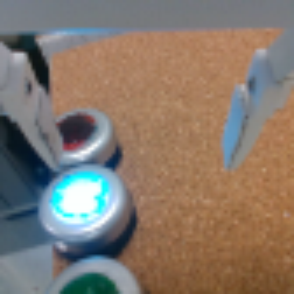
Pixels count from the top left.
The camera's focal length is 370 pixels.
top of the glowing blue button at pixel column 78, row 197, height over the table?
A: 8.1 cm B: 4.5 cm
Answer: B
